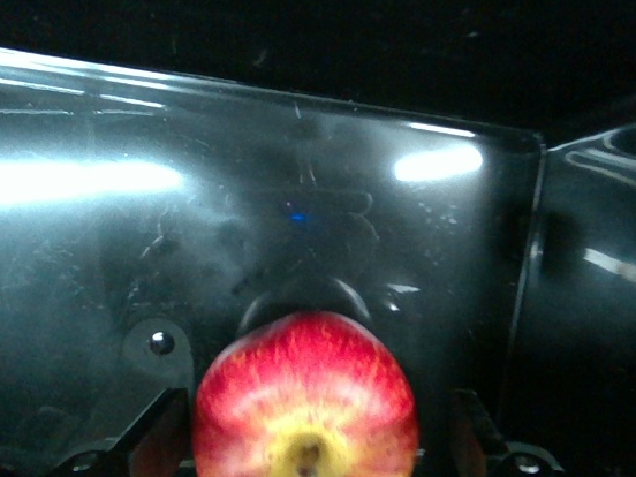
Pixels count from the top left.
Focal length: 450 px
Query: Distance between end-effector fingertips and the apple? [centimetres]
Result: Roughly 3.9 cm.
